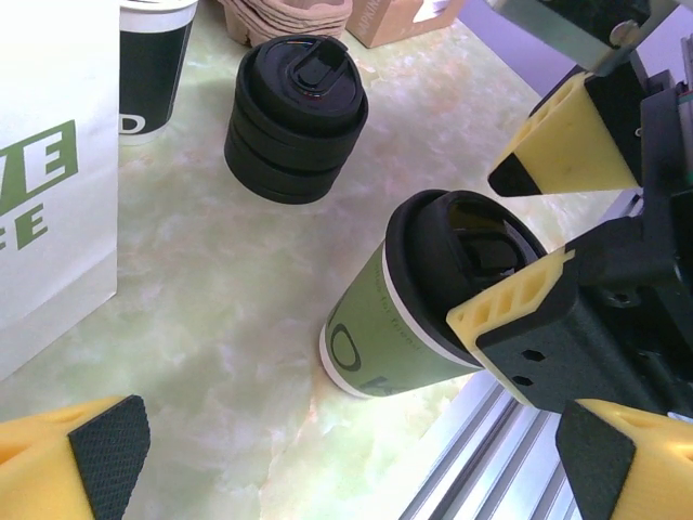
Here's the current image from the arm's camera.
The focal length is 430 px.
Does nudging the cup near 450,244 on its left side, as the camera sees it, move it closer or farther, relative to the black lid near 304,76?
farther
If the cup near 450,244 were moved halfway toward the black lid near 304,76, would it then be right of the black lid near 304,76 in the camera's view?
yes
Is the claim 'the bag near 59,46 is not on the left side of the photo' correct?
no
